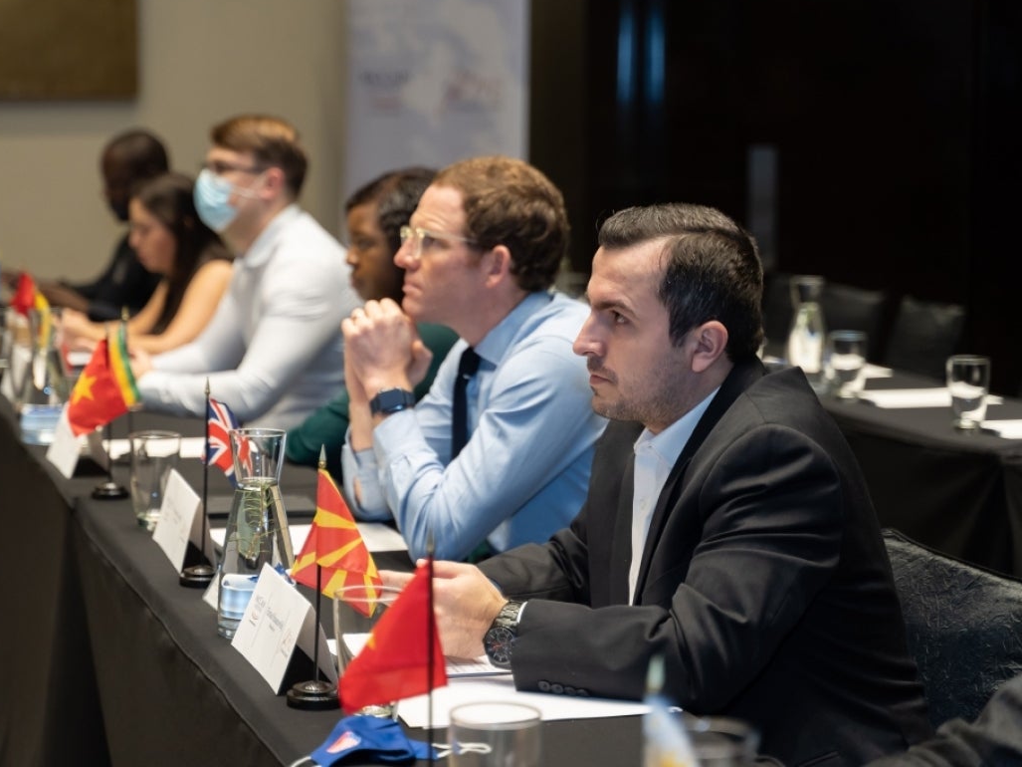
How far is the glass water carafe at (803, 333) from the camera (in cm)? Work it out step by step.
Edge pixels: (816, 276), (809, 379)
True span ≈ 28.3 cm
Span in the image = sqrt((816 - 809)^2 + (379 - 276)^2) = 103 px
Focal length ≈ 2960 px
Depth = focal length * true span / span in the image = 2960 * 28.3 / 103 = 813.3 cm
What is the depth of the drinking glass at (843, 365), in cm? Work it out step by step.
Edge pixels: (847, 330), (843, 399)
True span ≈ 17.8 cm
Span in the image = sqrt((847 - 843)^2 + (399 - 330)^2) = 69 px
Depth = focal length * true span / span in the image = 2960 * 17.8 / 69 = 763.6 cm
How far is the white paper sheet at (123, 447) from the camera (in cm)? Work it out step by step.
Edge pixels: (105, 449), (204, 447)
True span ≈ 19.8 cm
Span in the image = sqrt((204 - 105)^2 + (449 - 447)^2) = 99 px
Depth = focal length * true span / span in the image = 2960 * 19.8 / 99 = 592.0 cm
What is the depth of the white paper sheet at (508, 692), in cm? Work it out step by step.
Edge pixels: (399, 717), (641, 703)
True span ≈ 24.5 cm
Span in the image = sqrt((641 - 399)^2 + (717 - 703)^2) = 242 px
Depth = focal length * true span / span in the image = 2960 * 24.5 / 242 = 299.7 cm
